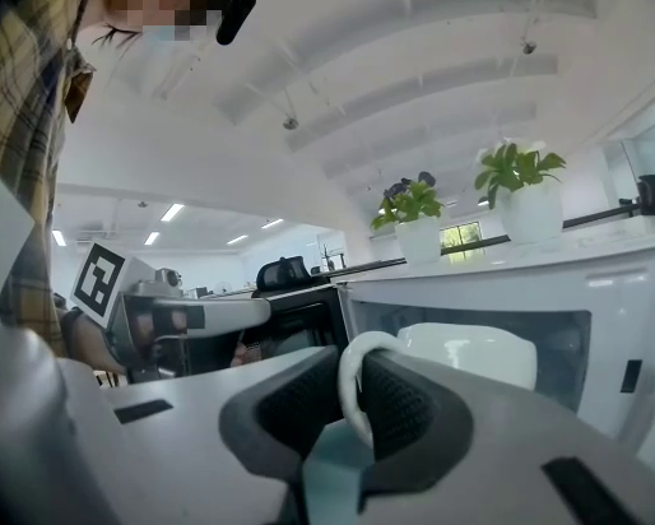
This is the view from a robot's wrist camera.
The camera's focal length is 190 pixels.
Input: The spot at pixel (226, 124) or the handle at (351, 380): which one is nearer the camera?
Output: handle at (351, 380)
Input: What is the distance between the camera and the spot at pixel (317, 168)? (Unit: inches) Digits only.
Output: 172.0
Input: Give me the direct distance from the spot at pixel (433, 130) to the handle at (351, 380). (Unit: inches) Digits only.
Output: 182.0
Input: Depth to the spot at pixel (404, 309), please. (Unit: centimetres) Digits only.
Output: 38.2
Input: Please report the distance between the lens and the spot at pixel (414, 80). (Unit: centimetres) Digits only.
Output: 213.8
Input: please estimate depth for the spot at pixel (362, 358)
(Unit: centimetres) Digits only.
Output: 9.8
